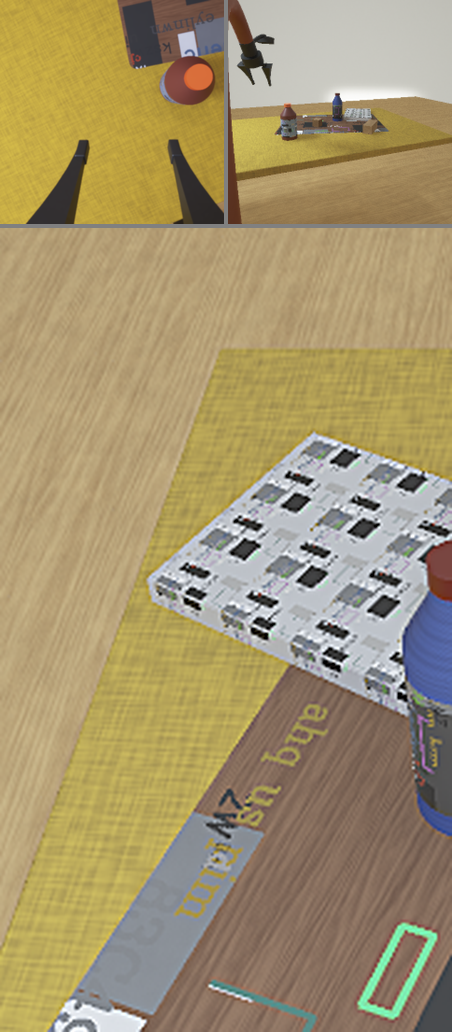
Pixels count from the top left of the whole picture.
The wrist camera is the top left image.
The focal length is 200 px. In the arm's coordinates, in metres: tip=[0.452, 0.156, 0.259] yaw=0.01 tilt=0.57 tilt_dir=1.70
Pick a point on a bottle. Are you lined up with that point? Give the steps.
Bottle: pixel (191, 79)
Going straight down, the gripper lands at: (137, 116)
Gap right in the picture: about 0.068 m
Gap up in the picture: about 0.058 m
Picture right, in the arm's axes = (cos(yaw), sin(yaw)) = (cos(0.01), sin(0.01)) = (1.000, 0.010)
Picture up, in the arm's axes = (-sin(yaw), cos(yaw)) = (-0.010, 1.000)
Move = gap right * picture right + gap up * picture up = 0.068 * (1.000, 0.010) + 0.058 * (-0.010, 1.000) = (0.067, 0.059) m
Target = tip + move = (0.452, 0.156) + (0.067, 0.059) = (0.519, 0.215) m
Distance to move = sqrt(0.067^2 + 0.059^2) = 0.089 m
Lined up (within 0.02 m)? 0.089 >= 0.02, so no
